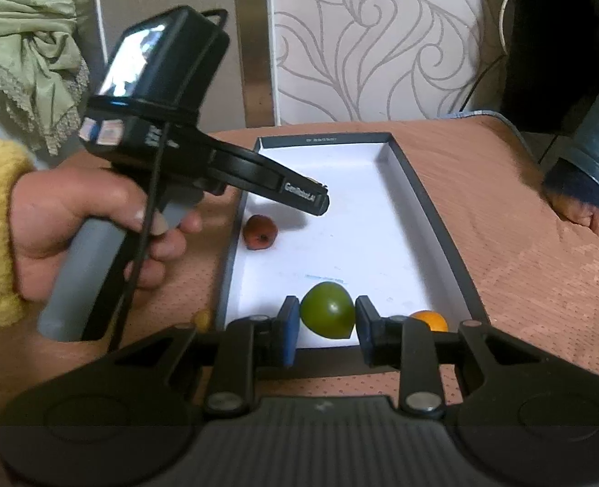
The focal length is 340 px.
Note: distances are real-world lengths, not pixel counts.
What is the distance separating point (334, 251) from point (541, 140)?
715 mm

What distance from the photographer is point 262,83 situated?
56.4 centimetres

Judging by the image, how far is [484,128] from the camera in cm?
54.1

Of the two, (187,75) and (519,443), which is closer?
(519,443)

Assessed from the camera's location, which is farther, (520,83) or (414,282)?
(520,83)

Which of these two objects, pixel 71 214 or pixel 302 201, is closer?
pixel 71 214

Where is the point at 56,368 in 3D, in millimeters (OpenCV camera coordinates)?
(-204, 106, 215)

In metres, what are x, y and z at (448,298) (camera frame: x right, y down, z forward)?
(0.117, 0.045, 0.247)

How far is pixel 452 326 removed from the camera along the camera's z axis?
0.23 m

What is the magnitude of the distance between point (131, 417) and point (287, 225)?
11.57 inches

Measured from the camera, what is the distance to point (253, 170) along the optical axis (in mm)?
167

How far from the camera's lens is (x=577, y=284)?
24.6cm

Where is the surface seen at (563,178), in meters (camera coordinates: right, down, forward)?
(0.326, -0.076, 0.321)

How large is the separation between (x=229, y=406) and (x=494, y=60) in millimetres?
776

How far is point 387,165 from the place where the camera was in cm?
41.3

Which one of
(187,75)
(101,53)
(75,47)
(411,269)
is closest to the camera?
(187,75)

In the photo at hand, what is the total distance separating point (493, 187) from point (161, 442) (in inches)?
17.52

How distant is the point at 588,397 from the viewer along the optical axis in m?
0.04

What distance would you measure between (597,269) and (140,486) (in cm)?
40.2

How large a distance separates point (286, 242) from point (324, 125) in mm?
311

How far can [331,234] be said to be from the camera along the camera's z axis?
0.33 m

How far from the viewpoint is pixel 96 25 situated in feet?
1.54

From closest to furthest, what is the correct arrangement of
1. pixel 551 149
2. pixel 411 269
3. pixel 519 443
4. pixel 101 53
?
pixel 519 443 → pixel 411 269 → pixel 101 53 → pixel 551 149
